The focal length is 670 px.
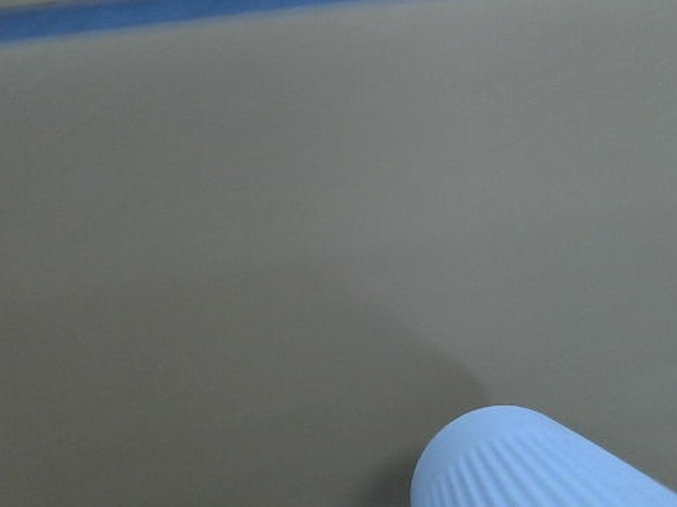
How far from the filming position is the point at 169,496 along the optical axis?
0.772 ft

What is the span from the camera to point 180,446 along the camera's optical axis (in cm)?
23.5

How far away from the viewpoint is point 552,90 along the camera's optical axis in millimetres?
243

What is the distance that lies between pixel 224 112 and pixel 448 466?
0.142 m

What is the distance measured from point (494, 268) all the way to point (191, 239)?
4.32 inches

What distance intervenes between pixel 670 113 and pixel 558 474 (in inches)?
5.93

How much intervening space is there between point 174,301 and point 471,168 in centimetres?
11.8

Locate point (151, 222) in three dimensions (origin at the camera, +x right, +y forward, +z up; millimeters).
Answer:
(-65, 238, 11)

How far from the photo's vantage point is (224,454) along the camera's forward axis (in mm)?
236

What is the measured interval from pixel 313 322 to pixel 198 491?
71mm

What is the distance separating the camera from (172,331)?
237 millimetres

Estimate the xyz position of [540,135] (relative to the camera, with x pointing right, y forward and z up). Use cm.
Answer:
(7.5, 24.4, 4.4)

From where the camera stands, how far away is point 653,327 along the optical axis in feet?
0.794

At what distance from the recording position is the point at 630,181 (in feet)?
0.792

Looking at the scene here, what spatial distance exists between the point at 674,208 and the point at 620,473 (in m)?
0.118

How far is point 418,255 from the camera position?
24.3cm

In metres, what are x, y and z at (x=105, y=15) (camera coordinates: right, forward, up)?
(-0.078, 0.231, 0.080)

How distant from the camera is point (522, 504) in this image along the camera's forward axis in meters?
0.151
